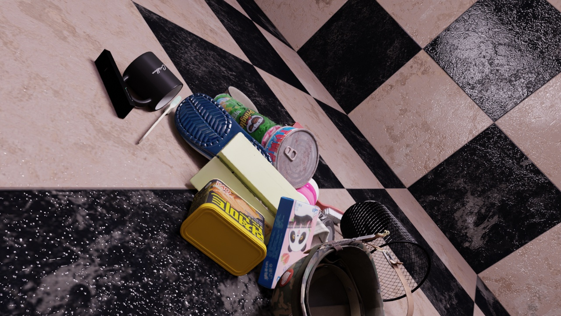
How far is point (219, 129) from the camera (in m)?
0.781
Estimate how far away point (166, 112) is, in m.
0.768
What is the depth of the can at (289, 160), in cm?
86.2
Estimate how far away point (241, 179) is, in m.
0.708
